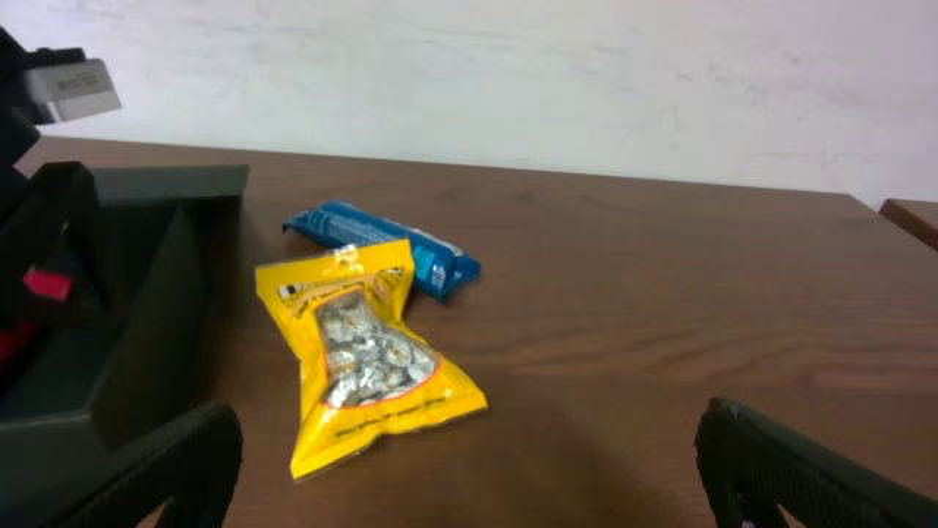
hand lateral shift for the yellow bag at (383, 387) - 47 mm left
gripper approach offset of the yellow bag at (383, 387) - 143 mm
end effector to the dark blue snack packet at (337, 225) axial - 309 mm
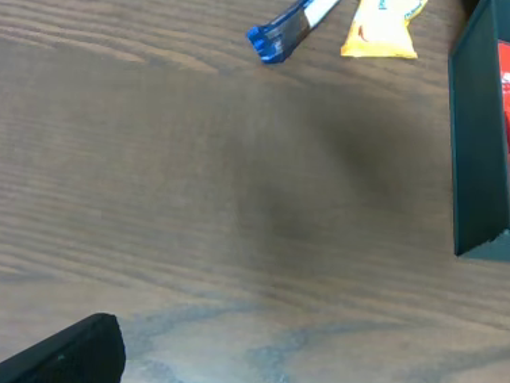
hand lateral shift for the yellow bag at (379, 39) - 48 mm right
gripper approach offset of the dark blue snack packet at (273, 37) - 298 mm
end effector to the yellow bag at (379, 39) axial - 309 mm
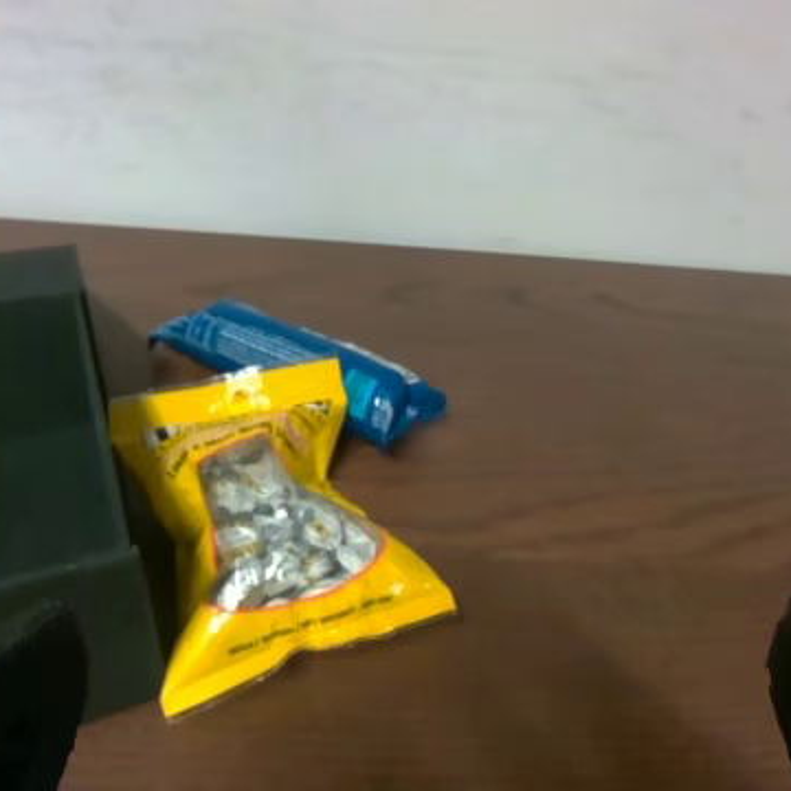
hand lateral shift for the dark blue snack packet at (231, 337) - 110 mm left
gripper approach offset of the yellow bag at (304, 581) - 143 mm
end effector to the dark blue snack packet at (231, 337) axial - 309 mm
